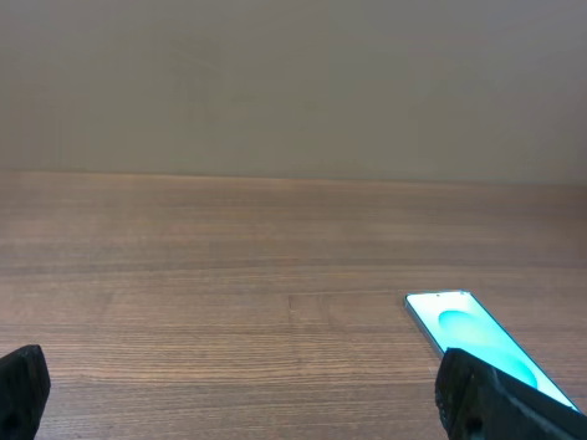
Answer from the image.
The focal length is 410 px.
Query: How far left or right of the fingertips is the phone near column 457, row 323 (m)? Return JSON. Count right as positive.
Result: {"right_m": 0.183}
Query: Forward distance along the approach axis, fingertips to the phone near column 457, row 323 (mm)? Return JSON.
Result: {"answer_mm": 209}
